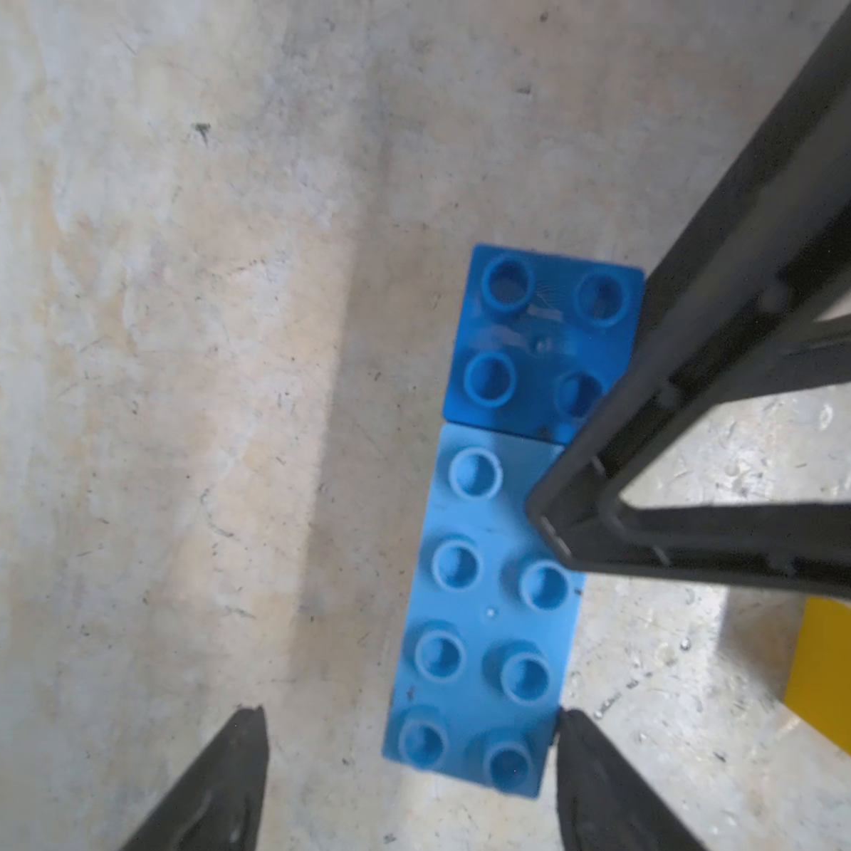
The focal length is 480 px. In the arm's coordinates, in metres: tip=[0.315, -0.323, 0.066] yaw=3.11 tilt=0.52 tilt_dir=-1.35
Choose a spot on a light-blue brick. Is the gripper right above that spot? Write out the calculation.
Light-blue brick: pixel (486, 629)
Going straight down, the gripper lands at: (395, 722)
Offset right in the image ≈ 0.017 m
Offset up in the image ≈ 0.019 m
Image right, in the arm's axes = (cos(yaw), sin(yaw)) = (cos(3.11), sin(3.11)) = (-1.000, 0.032)
Image up, in the arm's axes = (-sin(yaw), cos(yaw)) = (-0.032, -1.000)
Move = offset right × image right + offset up × image up = 0.017 × (-1.000, 0.032) + 0.019 × (-0.032, -1.000) = (-0.018, -0.018) m
New position = tip + move = (0.315, -0.323) + (-0.018, -0.018) = (0.297, -0.341) m
Length of the move = √((-0.018)² + (-0.018)²) = 0.025 m
Lined up (within 0.02 m)? 0.025 ≥ 0.02, so no
